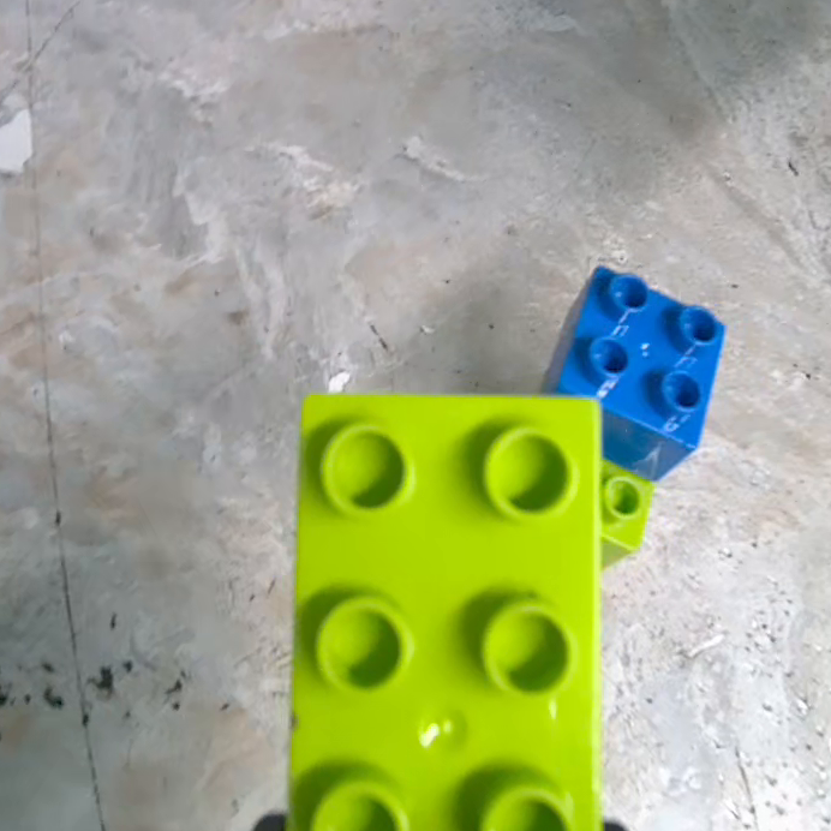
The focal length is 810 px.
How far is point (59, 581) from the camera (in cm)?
18.7
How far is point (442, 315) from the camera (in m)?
0.234
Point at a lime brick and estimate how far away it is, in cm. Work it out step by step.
Pixel: (441, 811)
Edges: (292, 740), (599, 744)
Size in the image = sqrt((599 - 292)^2 + (744 - 740)^2) = 307 px
True size: about 3.1 cm
Depth = focal length * true size / size in the image = 810 * 3.1 / 307 = 8.2 cm
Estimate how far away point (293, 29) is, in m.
0.263
